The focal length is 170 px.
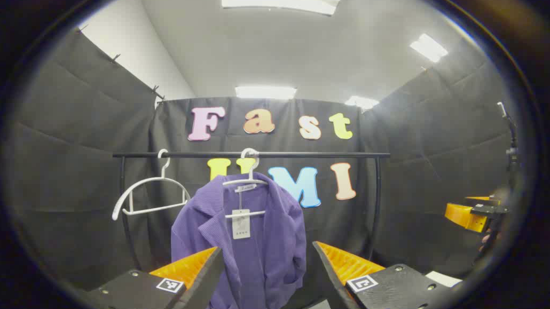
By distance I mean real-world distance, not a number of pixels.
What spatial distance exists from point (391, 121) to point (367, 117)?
0.676 ft

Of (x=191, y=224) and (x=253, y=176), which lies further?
(x=253, y=176)

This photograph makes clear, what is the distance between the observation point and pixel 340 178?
44.82 inches

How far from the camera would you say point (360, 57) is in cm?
208.7

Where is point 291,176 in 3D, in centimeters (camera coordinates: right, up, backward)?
(11.1, -17.0, -113.2)

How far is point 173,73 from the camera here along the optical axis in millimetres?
1892

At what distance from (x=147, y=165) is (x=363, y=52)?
10.564ft

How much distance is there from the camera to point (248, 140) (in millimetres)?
1283

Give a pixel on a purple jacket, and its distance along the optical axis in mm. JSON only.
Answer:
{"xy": [246, 244], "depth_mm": 413}

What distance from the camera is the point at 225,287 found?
275mm

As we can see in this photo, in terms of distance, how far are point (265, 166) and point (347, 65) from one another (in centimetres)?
254.8

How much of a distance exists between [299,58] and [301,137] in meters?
1.928

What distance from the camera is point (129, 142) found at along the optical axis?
0.872 meters

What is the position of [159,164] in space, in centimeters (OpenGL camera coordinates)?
(-82.5, -7.5, -102.3)

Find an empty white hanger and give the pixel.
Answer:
(147, 196)

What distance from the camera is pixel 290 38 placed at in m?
1.907

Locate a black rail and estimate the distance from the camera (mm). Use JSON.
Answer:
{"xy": [259, 155], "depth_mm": 480}

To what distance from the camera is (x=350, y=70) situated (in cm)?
244.1

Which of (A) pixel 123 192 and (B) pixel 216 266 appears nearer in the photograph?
(B) pixel 216 266

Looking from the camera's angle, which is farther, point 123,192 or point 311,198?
point 311,198
